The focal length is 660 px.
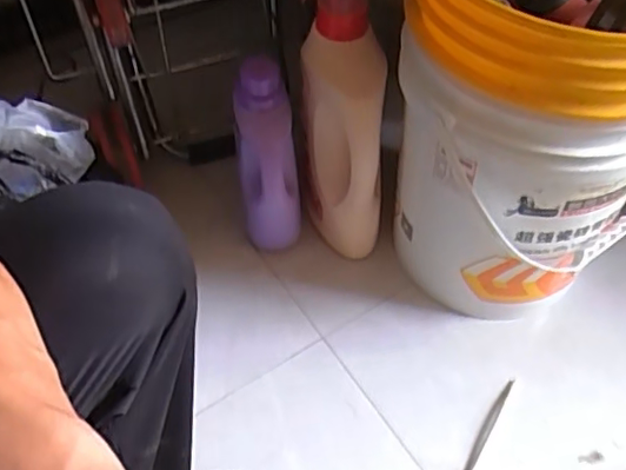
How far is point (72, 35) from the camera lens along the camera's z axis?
977mm

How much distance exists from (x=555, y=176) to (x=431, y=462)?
1.169 ft

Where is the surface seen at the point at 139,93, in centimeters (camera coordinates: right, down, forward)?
(-24.4, -19.9, 93.0)

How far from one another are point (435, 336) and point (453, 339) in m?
0.023

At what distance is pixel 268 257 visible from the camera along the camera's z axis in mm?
939

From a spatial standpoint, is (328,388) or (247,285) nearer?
(328,388)

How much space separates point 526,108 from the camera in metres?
0.566

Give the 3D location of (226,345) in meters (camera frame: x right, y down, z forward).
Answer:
(-0.108, 0.137, 0.842)

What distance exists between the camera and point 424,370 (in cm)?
83.5

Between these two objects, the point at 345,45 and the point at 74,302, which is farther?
the point at 345,45

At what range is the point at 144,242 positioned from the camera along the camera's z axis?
0.387m

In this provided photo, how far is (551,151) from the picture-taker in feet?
1.963

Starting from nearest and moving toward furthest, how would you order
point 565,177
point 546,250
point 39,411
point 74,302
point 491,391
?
point 39,411 → point 74,302 → point 565,177 → point 546,250 → point 491,391

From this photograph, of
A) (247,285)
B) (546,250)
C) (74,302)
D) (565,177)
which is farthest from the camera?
(247,285)

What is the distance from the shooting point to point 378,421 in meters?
0.799

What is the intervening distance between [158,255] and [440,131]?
36.3 cm

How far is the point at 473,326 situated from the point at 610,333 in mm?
185

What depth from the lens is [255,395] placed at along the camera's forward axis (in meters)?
0.812

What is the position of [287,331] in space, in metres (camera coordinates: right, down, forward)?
(-0.032, 0.123, 0.859)

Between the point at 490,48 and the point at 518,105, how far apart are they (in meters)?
0.060

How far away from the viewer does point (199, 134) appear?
1022 millimetres

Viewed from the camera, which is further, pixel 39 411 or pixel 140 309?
pixel 140 309

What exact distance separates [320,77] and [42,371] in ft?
1.628
